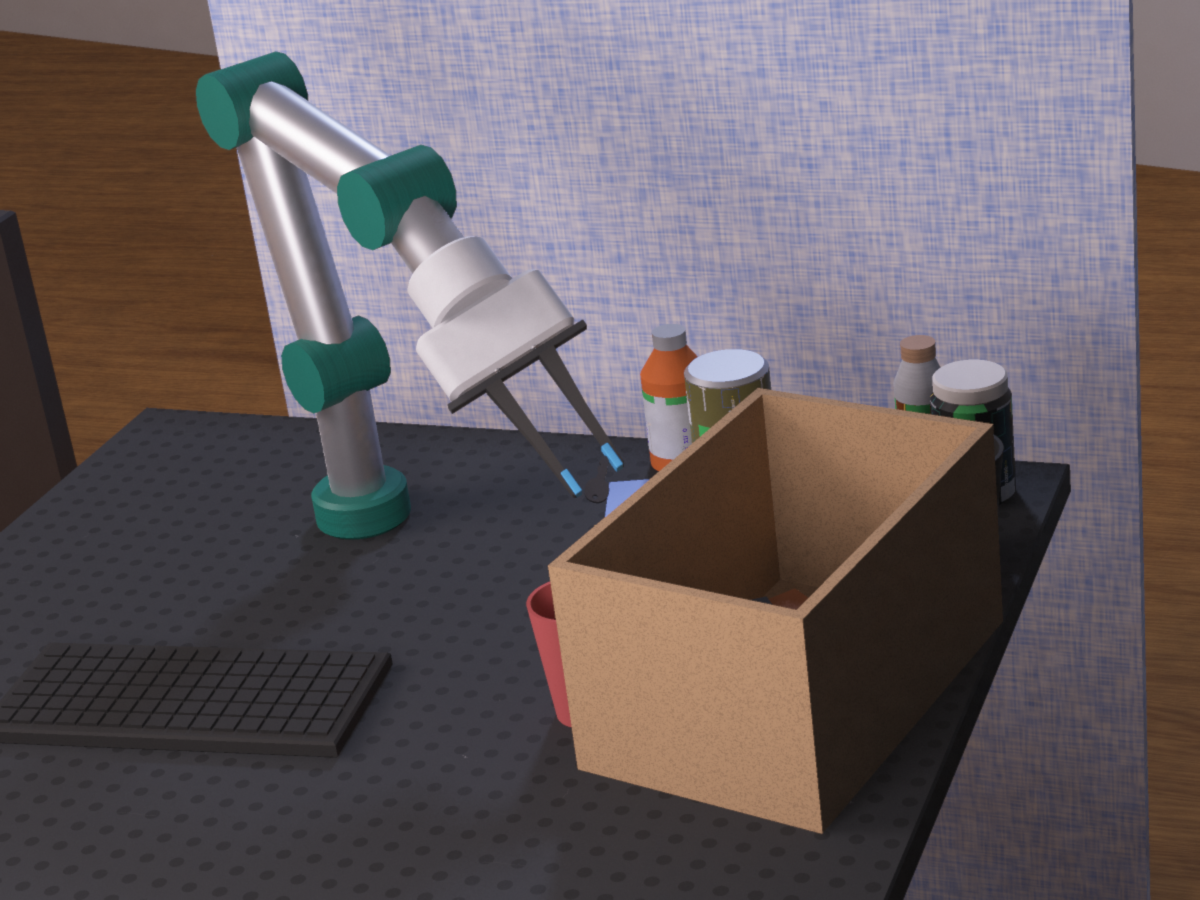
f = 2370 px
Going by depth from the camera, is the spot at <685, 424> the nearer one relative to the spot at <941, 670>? no
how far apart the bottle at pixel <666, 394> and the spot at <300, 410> around 0.72 m
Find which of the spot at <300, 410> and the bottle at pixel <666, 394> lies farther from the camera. the spot at <300, 410>
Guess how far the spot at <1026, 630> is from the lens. around 2.47 m
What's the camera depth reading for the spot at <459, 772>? around 1.73 m
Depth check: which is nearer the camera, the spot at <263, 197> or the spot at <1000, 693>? the spot at <263, 197>
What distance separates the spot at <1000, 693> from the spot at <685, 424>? around 0.61 m
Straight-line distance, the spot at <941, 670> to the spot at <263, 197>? around 0.70 m
